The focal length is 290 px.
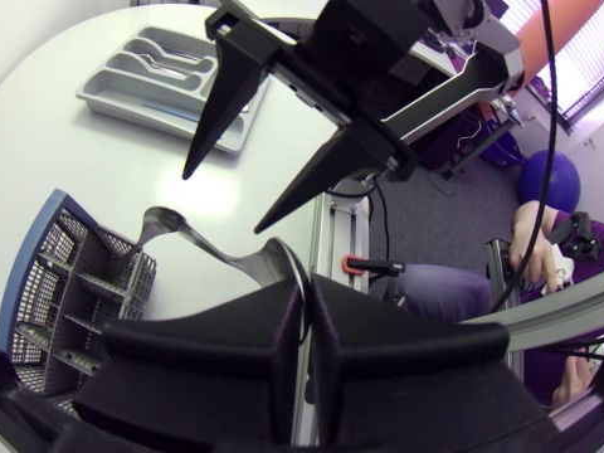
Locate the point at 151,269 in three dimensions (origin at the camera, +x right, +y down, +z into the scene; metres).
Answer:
(-0.195, 0.059, 0.333)

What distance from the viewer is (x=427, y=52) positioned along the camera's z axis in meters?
1.137

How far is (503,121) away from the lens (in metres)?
1.411

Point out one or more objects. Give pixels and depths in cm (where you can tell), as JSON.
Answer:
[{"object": "basket", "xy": [78, 290], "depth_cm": 25.2}, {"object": "organizer", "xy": [154, 76]}, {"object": "spoon", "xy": [208, 244]}]

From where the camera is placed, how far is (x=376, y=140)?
0.160 metres

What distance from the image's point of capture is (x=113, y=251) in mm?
320

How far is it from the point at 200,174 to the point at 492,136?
1823mm

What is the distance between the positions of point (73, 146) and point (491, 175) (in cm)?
289.0

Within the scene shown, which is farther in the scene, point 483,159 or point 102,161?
point 483,159

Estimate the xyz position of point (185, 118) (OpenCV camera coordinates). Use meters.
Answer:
(-0.228, -0.206, 0.494)

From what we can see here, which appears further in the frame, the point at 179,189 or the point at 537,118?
the point at 537,118

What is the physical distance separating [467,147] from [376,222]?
1.176m

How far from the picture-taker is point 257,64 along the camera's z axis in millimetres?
129

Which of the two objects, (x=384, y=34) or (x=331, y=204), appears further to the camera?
(x=331, y=204)

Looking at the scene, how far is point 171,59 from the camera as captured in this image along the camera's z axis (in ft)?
1.696

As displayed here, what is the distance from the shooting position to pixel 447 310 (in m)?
0.693

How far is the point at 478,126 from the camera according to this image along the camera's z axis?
4.591ft

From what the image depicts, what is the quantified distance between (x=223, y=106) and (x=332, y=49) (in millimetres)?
66
